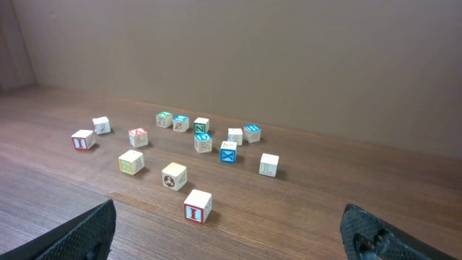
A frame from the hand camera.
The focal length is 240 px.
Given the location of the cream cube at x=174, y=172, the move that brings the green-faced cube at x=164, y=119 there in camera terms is 7 cm to the right, 9 cm down and 21 cm back.
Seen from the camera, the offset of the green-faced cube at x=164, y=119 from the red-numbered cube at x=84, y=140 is 13 cm to the right, 5 cm up and 12 cm forward.
